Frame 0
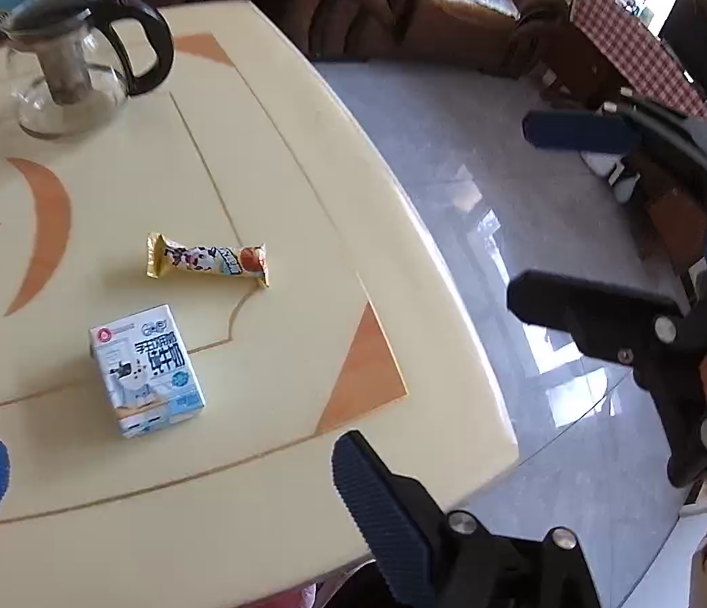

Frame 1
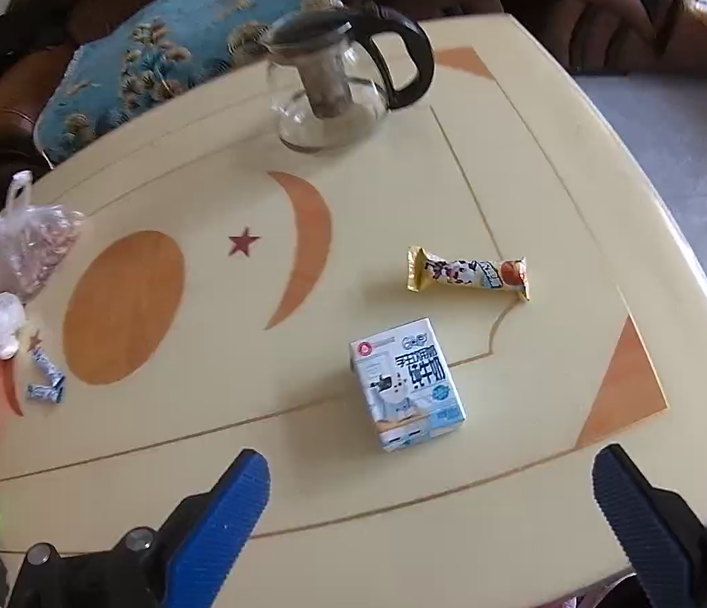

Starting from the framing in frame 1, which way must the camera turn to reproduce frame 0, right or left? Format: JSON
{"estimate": "right"}
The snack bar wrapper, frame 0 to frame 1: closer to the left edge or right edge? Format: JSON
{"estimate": "right edge"}
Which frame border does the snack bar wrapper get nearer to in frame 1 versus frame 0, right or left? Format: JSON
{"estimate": "right"}
